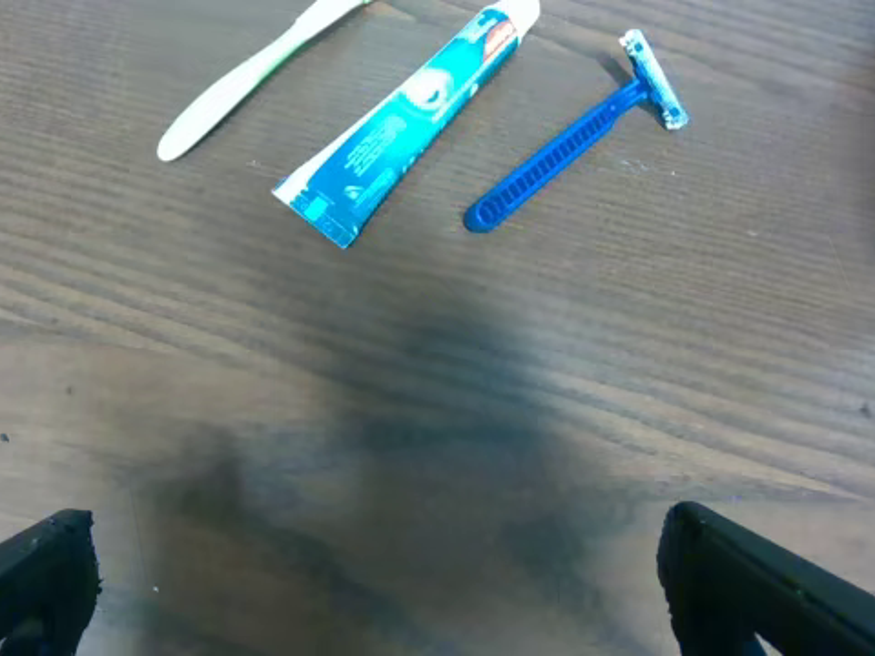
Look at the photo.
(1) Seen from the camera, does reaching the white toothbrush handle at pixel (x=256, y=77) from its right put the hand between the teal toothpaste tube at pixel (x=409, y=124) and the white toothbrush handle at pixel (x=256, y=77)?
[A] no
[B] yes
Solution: B
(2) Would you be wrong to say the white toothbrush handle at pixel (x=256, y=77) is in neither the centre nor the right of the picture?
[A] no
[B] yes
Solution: A
